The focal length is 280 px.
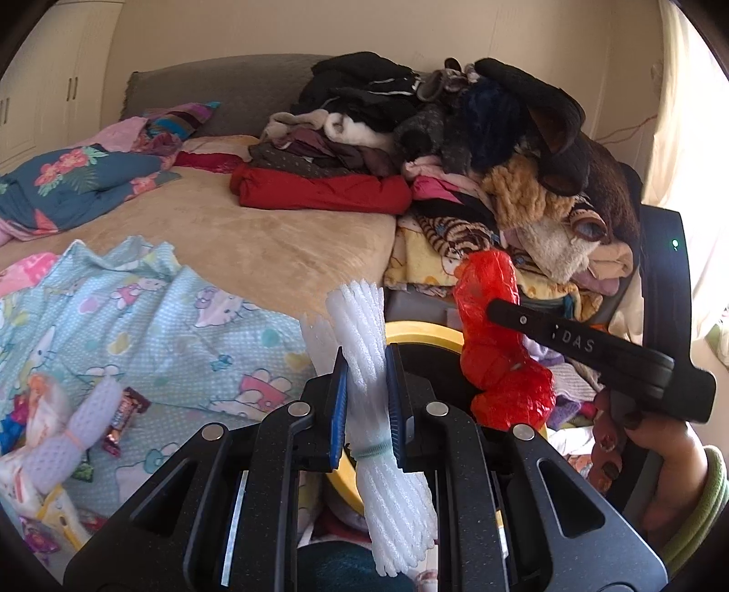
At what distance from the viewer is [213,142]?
1.104 m

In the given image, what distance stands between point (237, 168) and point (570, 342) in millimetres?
925

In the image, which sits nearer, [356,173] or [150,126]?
[356,173]

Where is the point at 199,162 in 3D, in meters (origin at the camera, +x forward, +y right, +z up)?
(0.993, -0.727, 0.565)

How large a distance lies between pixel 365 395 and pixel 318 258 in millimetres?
432

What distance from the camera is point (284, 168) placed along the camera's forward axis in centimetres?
71.5

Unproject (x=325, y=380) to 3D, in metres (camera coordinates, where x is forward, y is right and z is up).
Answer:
(0.098, -0.014, -0.033)

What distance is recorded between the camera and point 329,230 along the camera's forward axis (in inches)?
25.04

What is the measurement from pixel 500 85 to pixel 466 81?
116mm

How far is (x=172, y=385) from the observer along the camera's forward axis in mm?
233

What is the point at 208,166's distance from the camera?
978 millimetres

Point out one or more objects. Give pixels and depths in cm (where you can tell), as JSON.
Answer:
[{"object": "red bag", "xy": [492, 355], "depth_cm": 19.6}, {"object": "candy wrapper", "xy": [123, 415]}, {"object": "floral quilt", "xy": [69, 182]}, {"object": "bed", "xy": [255, 237], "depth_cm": 55.8}, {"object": "white foam net sleeve", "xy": [365, 328]}]

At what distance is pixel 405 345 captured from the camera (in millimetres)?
356

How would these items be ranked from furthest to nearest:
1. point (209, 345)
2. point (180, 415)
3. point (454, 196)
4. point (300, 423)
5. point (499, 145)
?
point (454, 196) > point (499, 145) > point (209, 345) > point (180, 415) > point (300, 423)

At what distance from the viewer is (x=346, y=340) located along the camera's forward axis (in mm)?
108

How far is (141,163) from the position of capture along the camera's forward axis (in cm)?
68.7

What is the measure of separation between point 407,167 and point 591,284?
70.5cm

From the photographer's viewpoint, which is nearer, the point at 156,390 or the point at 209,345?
the point at 156,390
